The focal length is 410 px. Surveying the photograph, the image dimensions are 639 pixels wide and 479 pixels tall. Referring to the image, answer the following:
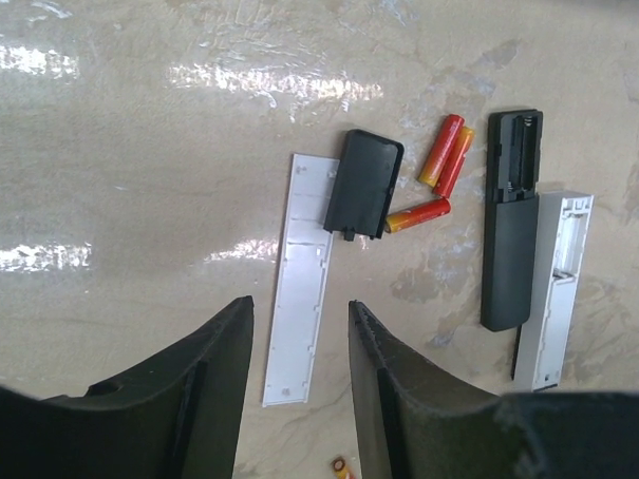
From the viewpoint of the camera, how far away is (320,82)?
21.1cm

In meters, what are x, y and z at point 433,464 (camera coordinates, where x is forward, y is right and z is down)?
(0.051, 0.014, 0.028)

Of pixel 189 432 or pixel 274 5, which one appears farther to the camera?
pixel 274 5

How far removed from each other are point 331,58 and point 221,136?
0.069 m

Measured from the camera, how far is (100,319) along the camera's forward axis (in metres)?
0.202

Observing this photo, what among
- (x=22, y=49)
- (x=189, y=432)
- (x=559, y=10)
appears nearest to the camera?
(x=189, y=432)

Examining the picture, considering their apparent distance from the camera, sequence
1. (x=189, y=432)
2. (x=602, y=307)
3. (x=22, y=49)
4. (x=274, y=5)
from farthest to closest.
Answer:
(x=602, y=307), (x=274, y=5), (x=22, y=49), (x=189, y=432)

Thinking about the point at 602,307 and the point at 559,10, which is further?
the point at 602,307

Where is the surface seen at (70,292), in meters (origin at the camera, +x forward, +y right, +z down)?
(0.194, -0.118, 0.025)

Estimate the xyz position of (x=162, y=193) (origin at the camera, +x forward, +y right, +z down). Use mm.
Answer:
(198, -76, -22)

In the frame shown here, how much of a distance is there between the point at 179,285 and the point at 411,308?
14.7 centimetres

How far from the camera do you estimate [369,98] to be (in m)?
0.223

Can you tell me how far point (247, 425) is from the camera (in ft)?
0.816

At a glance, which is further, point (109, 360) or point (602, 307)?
point (602, 307)

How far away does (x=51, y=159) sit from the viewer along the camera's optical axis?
0.178 meters

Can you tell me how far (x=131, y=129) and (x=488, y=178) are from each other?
0.208 metres

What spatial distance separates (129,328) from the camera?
208mm

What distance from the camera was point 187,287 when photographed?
0.214 metres

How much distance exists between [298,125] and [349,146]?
0.093 ft

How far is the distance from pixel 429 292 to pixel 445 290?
0.51 inches

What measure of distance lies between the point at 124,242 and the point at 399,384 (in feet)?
0.542

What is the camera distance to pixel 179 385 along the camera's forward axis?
0.074 metres

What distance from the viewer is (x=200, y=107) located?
0.194 meters
